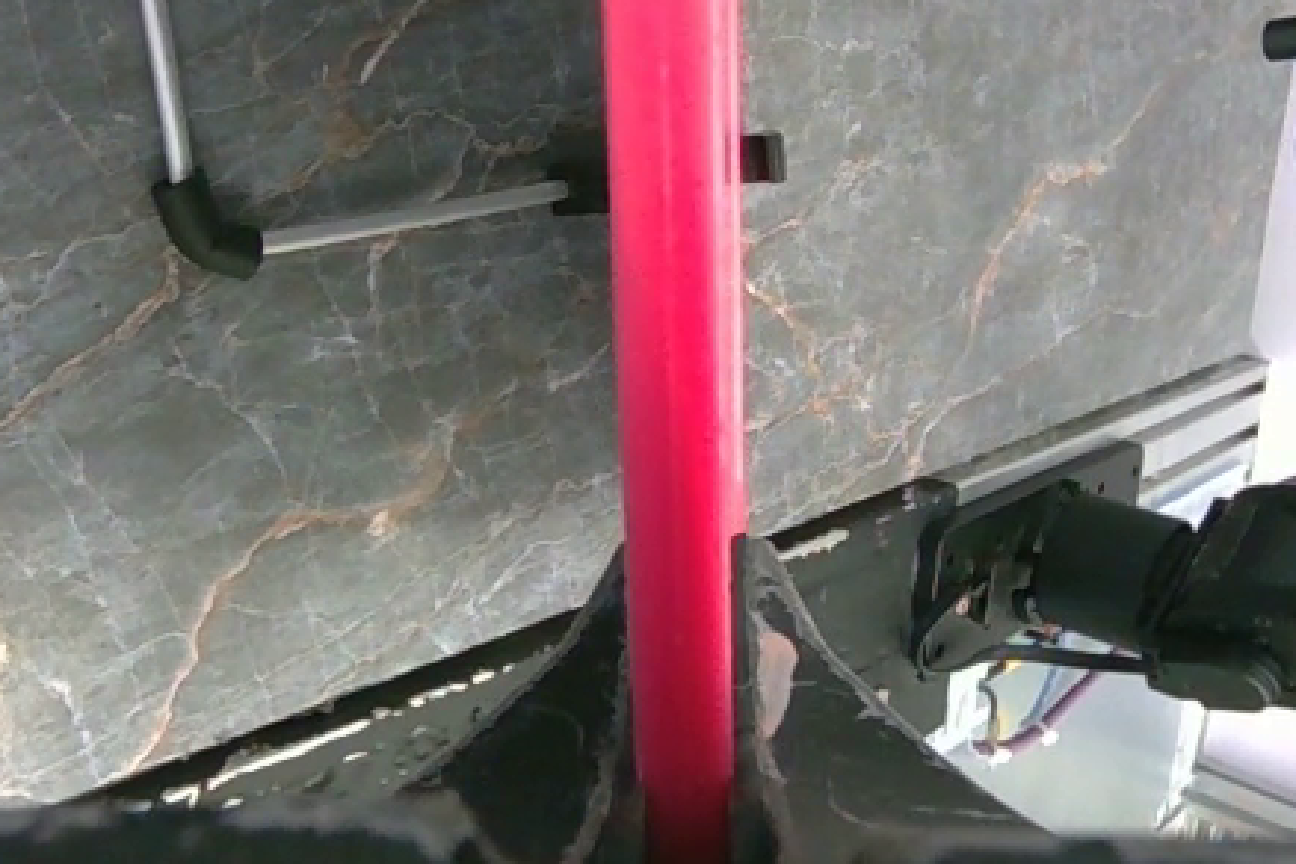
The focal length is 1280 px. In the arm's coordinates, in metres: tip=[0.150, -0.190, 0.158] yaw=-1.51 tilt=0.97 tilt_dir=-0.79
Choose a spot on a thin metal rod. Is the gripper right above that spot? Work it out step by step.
Thin metal rod: pixel (161, 25)
Spot straight below the gripper: (105, 340)
Gap right in the image ~ 0.018 m
Gap up in the image ~ 0.059 m
Image right, in the arm's axes = (cos(yaw), sin(yaw)) = (cos(-1.51), sin(-1.51)) = (0.061, -0.998)
Image up, in the arm's axes = (-sin(yaw), cos(yaw)) = (0.998, 0.061)
Move = gap right * image right + gap up * image up = 0.018 * (0.061, -0.998) + 0.059 * (0.998, 0.061) = (0.060, -0.014) m
New position = tip + move = (0.150, -0.190) + (0.060, -0.014) = (0.210, -0.204) m
Length of the move = sqrt(0.060**2 + (-0.014)**2) = 0.062 m
Lined up (within 0.02 m)? 0.062 >= 0.02, so no
